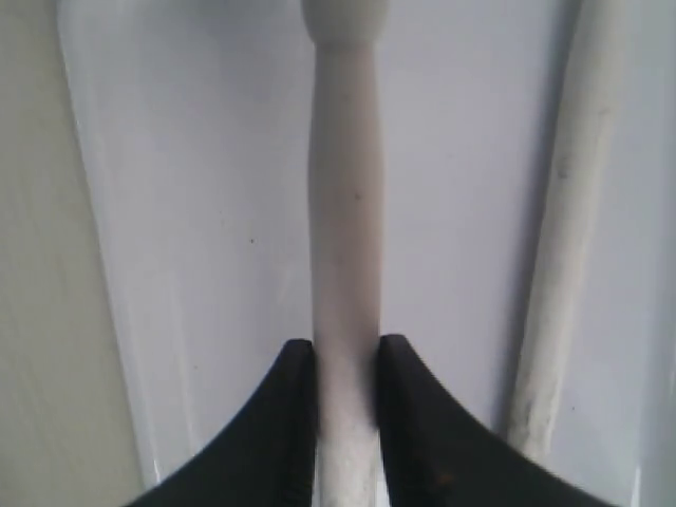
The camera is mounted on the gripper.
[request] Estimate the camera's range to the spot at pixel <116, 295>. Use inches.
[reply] That's 6.7 in.
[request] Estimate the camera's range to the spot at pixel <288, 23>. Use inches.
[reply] That's 6.0 in.
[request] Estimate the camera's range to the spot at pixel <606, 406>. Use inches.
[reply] That's 7.3 in.
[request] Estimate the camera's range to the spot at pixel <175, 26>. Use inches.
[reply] That's 6.0 in.
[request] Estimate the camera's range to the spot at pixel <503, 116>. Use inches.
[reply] That's 6.3 in.
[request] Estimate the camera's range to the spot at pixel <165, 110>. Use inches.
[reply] That's 6.2 in.
